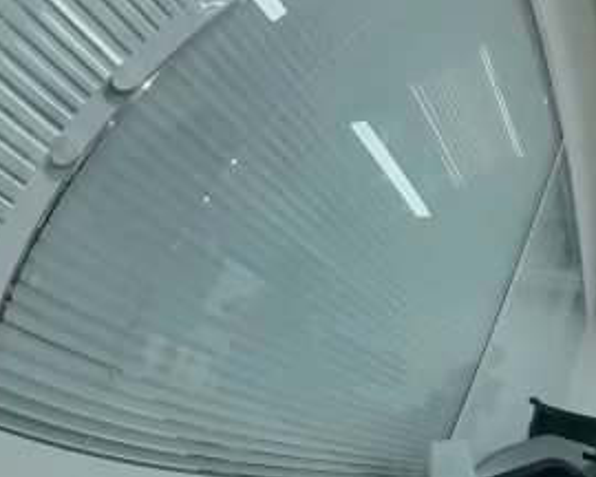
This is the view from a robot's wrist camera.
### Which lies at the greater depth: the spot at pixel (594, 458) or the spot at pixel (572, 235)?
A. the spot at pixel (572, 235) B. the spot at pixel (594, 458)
A

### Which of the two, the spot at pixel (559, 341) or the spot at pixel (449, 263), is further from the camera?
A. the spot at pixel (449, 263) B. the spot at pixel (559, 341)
B

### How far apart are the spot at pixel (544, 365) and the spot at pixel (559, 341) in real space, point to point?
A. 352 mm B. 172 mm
A

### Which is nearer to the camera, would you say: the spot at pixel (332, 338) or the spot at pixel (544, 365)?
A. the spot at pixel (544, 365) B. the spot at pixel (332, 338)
B

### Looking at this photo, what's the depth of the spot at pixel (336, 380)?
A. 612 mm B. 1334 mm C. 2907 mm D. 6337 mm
A

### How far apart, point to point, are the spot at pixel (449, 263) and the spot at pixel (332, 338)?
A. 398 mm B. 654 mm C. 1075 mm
A

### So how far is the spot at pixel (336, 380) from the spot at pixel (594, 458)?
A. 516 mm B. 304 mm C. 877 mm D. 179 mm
A

